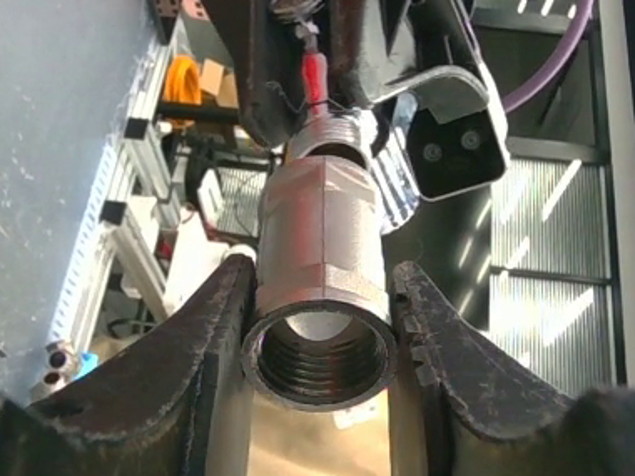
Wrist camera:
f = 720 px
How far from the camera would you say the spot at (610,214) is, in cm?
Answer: 427.1 cm
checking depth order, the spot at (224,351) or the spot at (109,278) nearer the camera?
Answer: The spot at (224,351)
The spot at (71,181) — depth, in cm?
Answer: 72.3 cm
